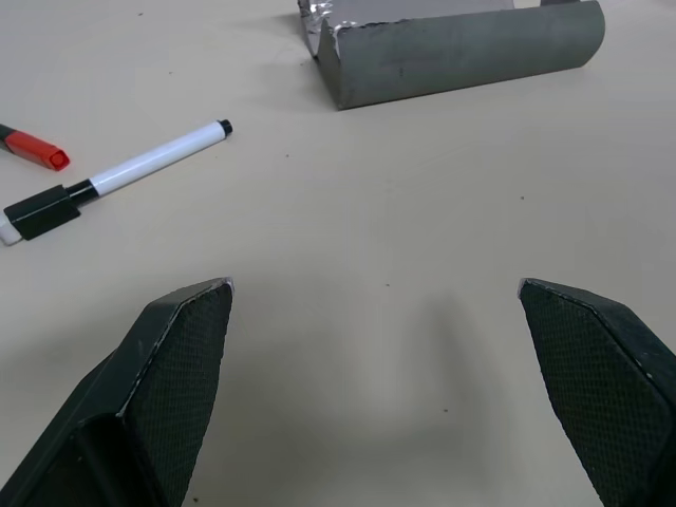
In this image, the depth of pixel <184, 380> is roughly 7.1 cm.
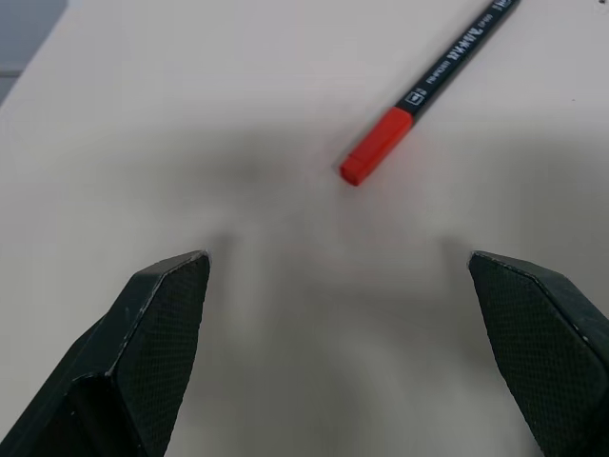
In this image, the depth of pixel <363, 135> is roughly 16.0 cm.
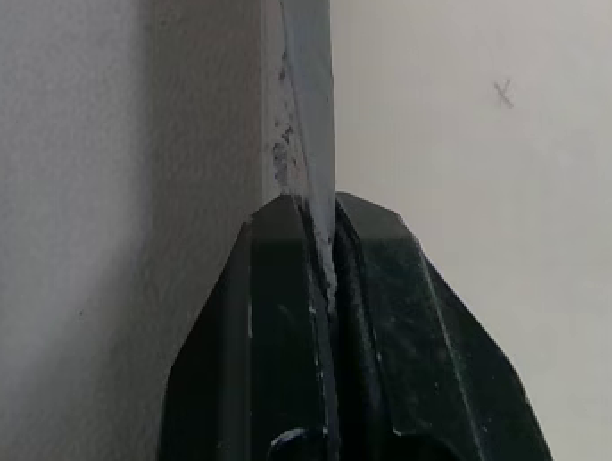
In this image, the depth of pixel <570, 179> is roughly 14.5 cm.
